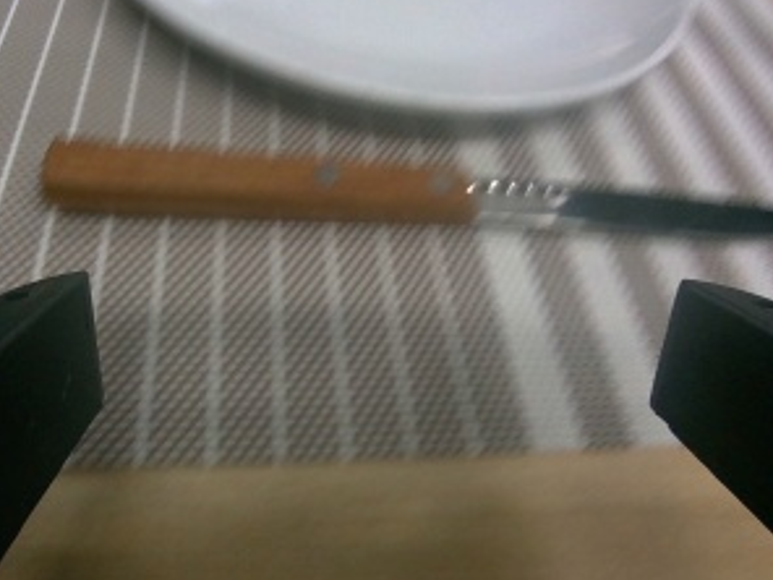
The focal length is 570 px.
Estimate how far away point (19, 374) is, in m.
0.067
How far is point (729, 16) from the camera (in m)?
0.212
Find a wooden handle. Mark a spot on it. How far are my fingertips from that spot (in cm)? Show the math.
Where the fingertips would meet: at (372, 315), depth ≈ 11.4 cm
Wooden handle: at (121, 178), depth ≈ 12.3 cm
Forward = object depth - fingertip depth = 12.3 - 11.4 = 0.9 cm
Right of the fingertips ≈ -5.4 cm
Down from the fingertips ≈ -2.9 cm
Distance = sqrt(forward^2 + right^2 + down^2) = sqrt(0.9^2 + (-5.4)^2 + (-2.9)^2) = 6.2 cm
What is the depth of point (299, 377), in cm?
11.6
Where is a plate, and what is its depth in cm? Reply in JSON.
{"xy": [455, 37], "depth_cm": 18.2}
